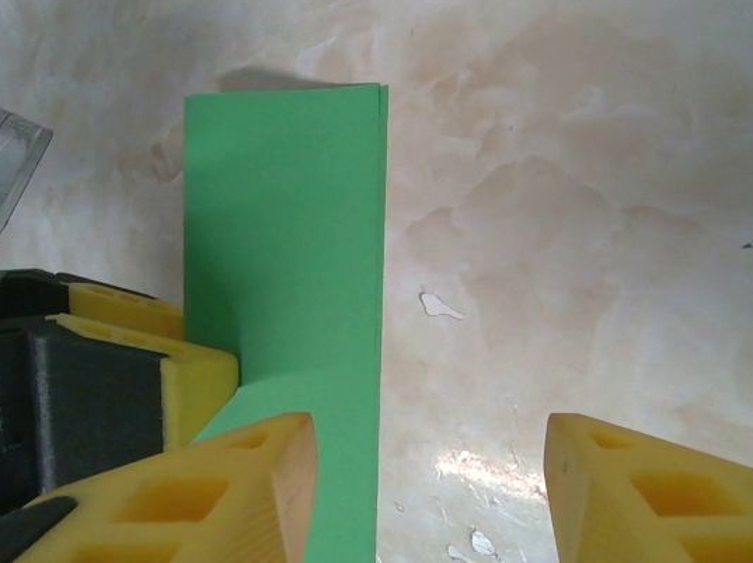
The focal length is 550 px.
gripper advance to level with the green paper sheet at pixel x=285, y=167 ... 4.8 inches
the green paper sheet at pixel x=285, y=167 lateral position vs fingertips ... left 2.0 inches
